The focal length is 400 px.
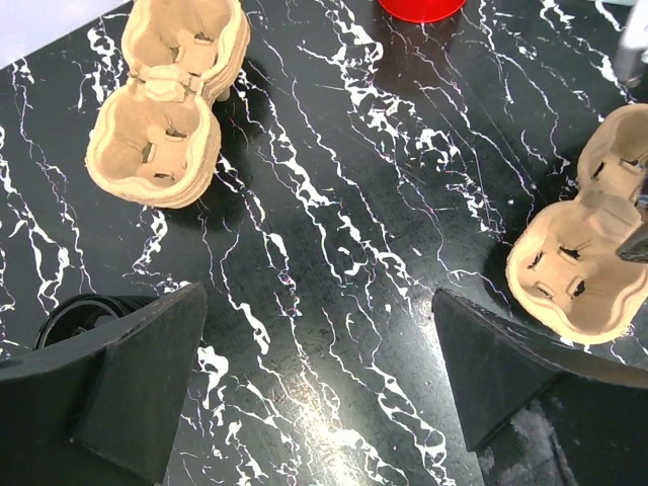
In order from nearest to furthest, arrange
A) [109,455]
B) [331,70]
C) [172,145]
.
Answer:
[109,455], [172,145], [331,70]

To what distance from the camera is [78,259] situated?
0.402 m

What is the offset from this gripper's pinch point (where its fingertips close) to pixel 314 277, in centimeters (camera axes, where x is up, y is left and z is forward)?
(-1.1, 0.9, 23.0)

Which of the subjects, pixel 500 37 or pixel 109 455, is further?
pixel 500 37

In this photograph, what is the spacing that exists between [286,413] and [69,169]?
342mm

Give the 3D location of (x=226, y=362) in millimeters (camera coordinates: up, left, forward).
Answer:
(-110, 94, 372)

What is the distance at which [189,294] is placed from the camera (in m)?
0.133

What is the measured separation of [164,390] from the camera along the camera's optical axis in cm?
11.2

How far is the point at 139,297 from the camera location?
0.369 metres

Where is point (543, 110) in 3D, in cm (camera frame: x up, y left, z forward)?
(13.5, -21.7, 38.9)

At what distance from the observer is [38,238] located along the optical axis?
410mm

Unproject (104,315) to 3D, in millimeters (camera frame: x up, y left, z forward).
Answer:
(-54, 174, 309)

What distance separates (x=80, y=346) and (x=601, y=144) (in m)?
0.398

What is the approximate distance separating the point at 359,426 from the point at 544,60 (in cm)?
40.3

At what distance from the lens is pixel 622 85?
1.269ft

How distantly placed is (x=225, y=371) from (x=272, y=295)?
0.084 metres

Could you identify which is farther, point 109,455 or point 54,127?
point 54,127

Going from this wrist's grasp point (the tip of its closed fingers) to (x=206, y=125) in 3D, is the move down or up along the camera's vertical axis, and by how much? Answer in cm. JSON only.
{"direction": "up", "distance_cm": 12.4}

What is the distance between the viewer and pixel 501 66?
0.401 meters

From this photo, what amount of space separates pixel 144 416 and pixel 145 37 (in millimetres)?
378

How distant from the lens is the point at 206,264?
39.0cm

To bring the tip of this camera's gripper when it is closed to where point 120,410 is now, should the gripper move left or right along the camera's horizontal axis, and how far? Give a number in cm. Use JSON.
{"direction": "left", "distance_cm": 4.4}

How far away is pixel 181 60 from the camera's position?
39.8cm

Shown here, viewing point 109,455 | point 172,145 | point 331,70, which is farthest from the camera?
point 331,70

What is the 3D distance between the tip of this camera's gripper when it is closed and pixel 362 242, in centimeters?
23.7

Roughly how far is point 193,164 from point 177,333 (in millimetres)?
244

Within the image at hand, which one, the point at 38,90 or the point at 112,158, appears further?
the point at 38,90
